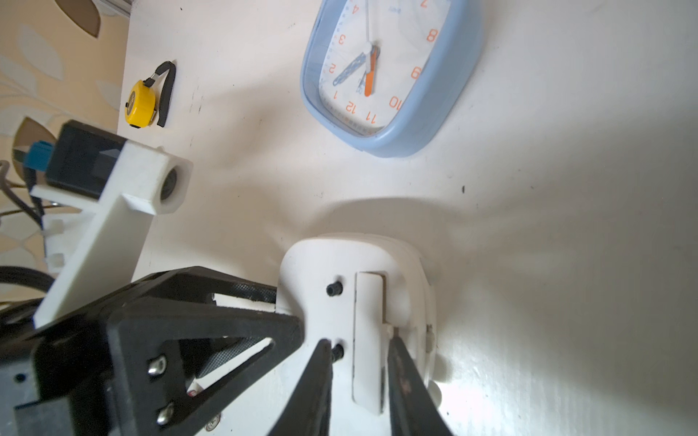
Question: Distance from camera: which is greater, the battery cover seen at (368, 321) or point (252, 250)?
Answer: point (252, 250)

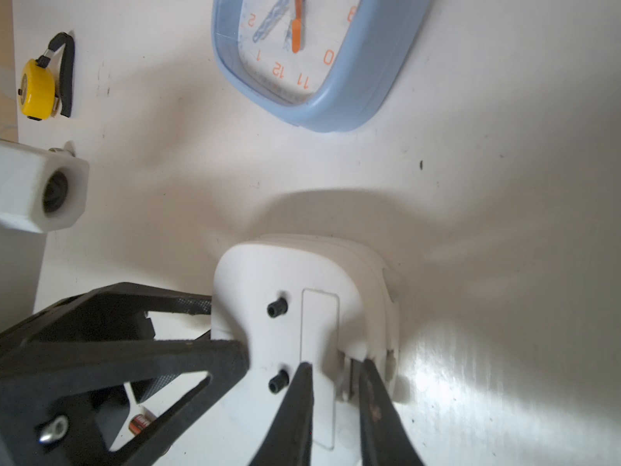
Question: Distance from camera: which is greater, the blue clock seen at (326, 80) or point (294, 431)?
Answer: the blue clock seen at (326, 80)

